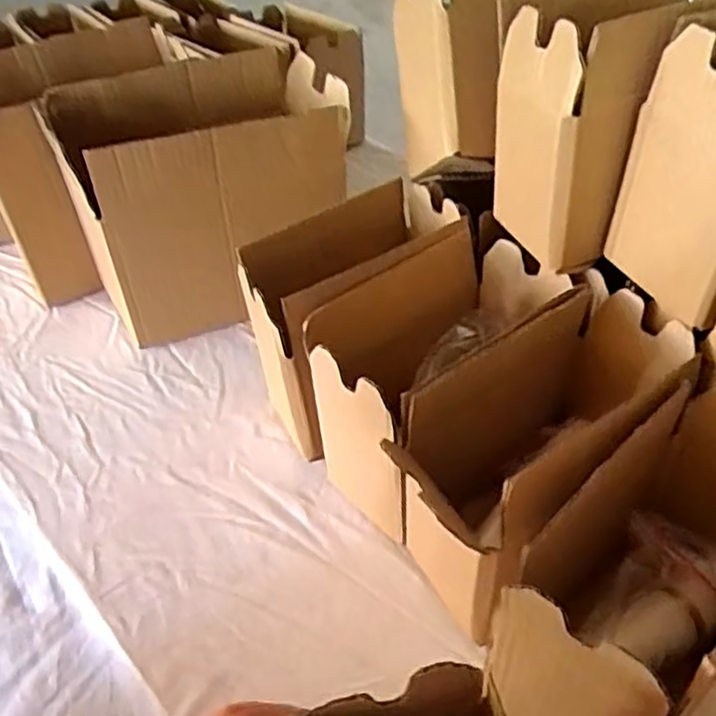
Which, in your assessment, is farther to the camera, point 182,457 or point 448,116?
point 448,116

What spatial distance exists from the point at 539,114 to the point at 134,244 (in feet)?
1.243

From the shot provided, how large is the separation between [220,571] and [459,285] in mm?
297

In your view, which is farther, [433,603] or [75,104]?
[75,104]

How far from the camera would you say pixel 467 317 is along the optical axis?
59.9cm

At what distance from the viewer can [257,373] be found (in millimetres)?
712

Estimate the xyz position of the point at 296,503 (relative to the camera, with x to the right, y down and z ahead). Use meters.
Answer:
(-0.051, 0.121, 0.580)

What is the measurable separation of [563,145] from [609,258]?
3.60 inches

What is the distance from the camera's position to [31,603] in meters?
0.530

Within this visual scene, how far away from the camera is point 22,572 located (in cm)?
55.5

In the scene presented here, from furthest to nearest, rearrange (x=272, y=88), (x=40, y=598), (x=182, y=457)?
(x=272, y=88) > (x=182, y=457) > (x=40, y=598)

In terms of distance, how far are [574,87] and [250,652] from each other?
0.433m

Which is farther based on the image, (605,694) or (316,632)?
(316,632)

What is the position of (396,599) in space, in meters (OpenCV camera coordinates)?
(0.028, 0.176, 0.512)

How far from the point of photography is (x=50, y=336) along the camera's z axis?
769 millimetres

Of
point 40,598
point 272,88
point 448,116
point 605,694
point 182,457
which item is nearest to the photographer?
point 605,694

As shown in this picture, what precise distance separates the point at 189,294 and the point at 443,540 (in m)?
0.352

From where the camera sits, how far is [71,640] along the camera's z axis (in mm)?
507

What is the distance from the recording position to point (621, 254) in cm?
49.5

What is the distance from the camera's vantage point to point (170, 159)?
588 mm

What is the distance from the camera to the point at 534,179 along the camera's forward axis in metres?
0.502

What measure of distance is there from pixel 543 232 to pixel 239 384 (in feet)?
1.102

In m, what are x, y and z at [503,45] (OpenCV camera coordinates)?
(0.104, -0.224, 0.501)
